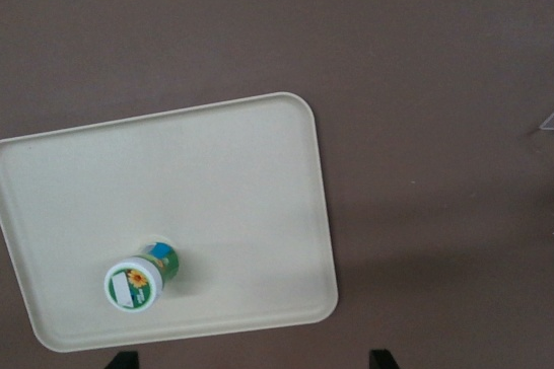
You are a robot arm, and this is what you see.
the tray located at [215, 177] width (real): 0.272 metres.
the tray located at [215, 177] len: 0.385 metres.
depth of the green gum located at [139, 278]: 0.386 metres.
